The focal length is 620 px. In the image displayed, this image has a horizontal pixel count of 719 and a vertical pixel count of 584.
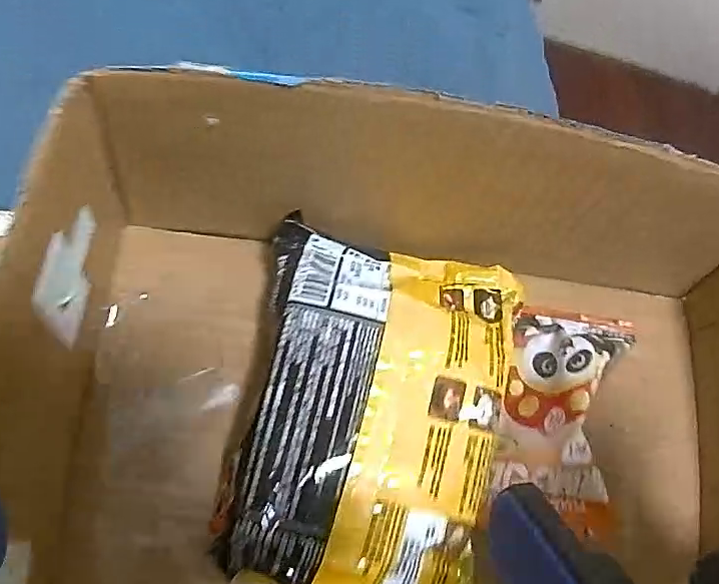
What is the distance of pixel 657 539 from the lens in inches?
10.56

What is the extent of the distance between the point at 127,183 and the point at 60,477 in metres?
0.13

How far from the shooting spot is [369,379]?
0.797ft

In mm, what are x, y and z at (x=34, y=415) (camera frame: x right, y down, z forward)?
(-116, 45, 197)

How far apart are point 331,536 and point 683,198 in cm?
21.1

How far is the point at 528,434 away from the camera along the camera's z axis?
0.25 m

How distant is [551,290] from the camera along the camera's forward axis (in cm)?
31.5

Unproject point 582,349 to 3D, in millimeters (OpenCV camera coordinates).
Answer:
(101, 24, 263)

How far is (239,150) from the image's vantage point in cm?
24.0

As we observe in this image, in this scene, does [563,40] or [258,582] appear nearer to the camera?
[258,582]

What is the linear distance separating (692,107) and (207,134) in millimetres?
1987

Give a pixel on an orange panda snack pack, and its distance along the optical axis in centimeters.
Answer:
(556, 373), 26.3 centimeters

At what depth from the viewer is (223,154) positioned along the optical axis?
0.792 ft

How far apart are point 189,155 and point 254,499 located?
13.9cm

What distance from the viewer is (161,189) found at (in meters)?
0.26

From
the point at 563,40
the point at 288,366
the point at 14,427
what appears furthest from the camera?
the point at 563,40

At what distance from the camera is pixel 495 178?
25.3 cm

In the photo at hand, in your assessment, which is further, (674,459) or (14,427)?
(674,459)
